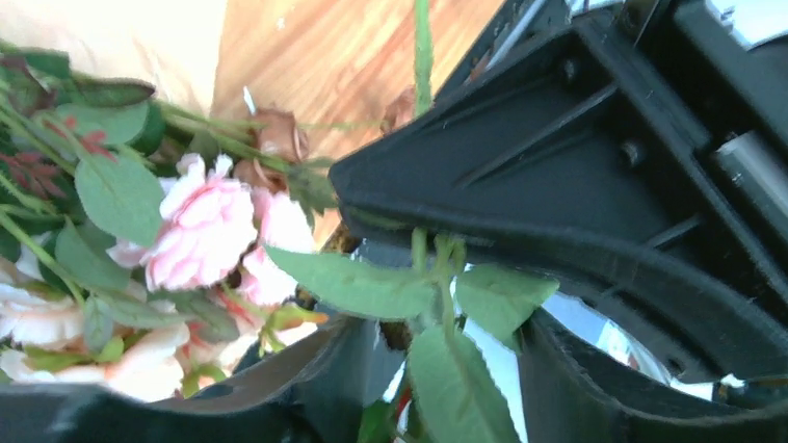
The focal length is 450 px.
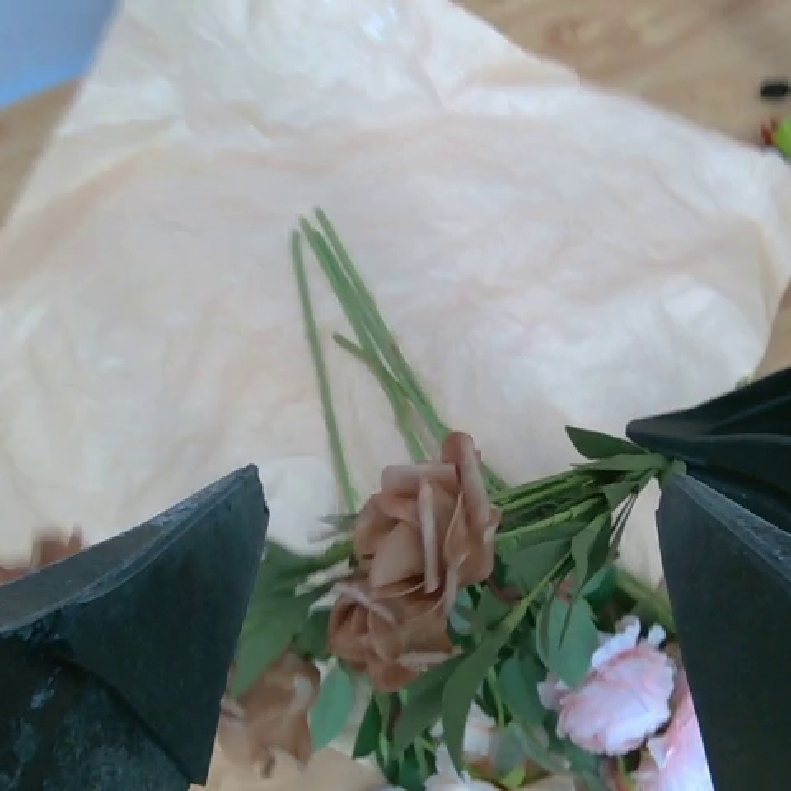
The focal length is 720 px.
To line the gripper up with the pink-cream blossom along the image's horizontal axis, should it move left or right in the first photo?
left
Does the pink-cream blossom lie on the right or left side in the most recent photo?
right
